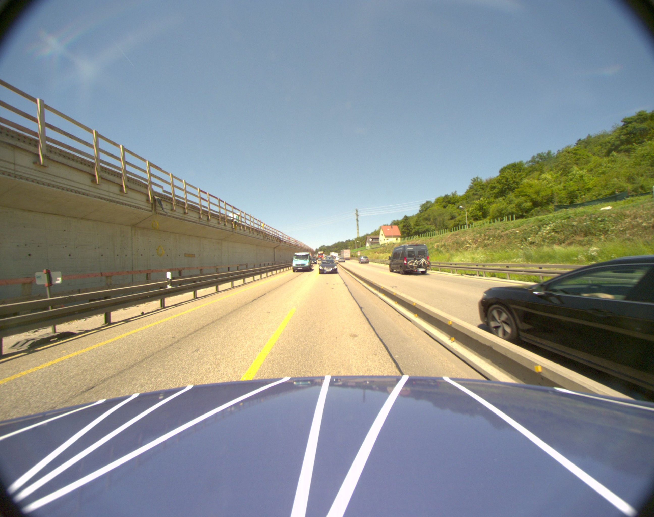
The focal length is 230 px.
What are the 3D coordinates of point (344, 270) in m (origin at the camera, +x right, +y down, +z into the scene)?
(1.92, 1.10, 27.11)

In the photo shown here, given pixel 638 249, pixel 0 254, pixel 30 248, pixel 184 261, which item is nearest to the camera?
pixel 0 254

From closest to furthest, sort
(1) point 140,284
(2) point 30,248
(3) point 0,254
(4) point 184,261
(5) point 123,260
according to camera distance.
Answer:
(3) point 0,254 → (2) point 30,248 → (5) point 123,260 → (1) point 140,284 → (4) point 184,261

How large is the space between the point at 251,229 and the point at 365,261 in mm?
28041

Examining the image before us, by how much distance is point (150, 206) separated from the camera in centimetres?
1116

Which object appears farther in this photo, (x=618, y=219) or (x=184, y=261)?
(x=618, y=219)

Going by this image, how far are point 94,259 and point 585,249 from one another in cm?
3361

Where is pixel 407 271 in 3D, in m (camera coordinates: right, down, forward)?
(6.21, 0.84, 18.04)

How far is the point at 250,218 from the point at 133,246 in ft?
46.8

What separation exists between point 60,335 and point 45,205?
15.8 feet

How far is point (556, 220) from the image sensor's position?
26.9m

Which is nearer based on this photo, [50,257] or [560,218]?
[50,257]

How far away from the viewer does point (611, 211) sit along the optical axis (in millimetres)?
22835

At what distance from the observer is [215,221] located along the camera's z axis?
1753 centimetres

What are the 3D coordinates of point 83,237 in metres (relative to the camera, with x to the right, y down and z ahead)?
(-9.72, -0.94, 9.13)

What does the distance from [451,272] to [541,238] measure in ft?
50.2

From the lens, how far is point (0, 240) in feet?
22.3

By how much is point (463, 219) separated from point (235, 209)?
197 ft

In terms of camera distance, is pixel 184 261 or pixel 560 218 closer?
pixel 184 261

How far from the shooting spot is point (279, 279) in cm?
1910

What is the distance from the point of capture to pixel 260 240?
29.2 meters

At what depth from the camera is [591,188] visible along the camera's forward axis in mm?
43262

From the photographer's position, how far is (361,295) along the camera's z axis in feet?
32.8
